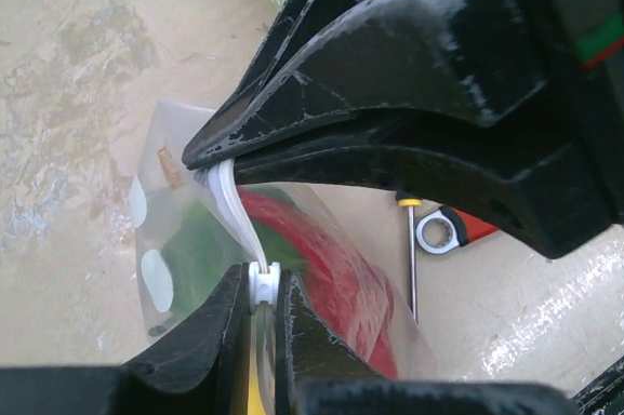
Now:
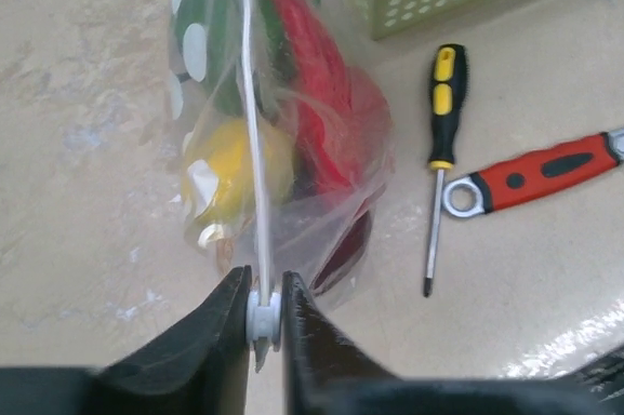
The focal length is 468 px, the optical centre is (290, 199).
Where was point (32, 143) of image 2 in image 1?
out of view
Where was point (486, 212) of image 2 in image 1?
[461, 245]
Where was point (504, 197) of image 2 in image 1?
[478, 227]
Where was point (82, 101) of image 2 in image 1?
[20, 180]
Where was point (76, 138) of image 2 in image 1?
[19, 222]
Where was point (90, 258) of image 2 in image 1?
[53, 352]
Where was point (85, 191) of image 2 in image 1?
[38, 279]
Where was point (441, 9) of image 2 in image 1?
hidden
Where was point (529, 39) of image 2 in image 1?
hidden
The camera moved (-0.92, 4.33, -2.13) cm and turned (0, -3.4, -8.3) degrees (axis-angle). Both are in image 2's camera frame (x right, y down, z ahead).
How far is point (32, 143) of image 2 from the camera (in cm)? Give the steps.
Same point in image 1: out of view, so can't triangulate
Depth ≈ 42.5 cm
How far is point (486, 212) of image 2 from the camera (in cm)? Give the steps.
Same point in image 1: (461, 245)
Lens distortion: small
Corrected for the turn = (461, 245) rotated by (0, 3.4, 8.3) degrees = (484, 273)
Shift in y = 273 − 212 = 61 px
Pixels from centre = 273 − 199 = 74 px
Depth = (focal length × move down − pixels from centre × move ahead) ÷ shift = (468 × 4.33 − 74 × (-2.13)) ÷ 61 = (2026.44 − (-157.62)) ÷ 61 = 2184.06 ÷ 61 = 35.8 cm
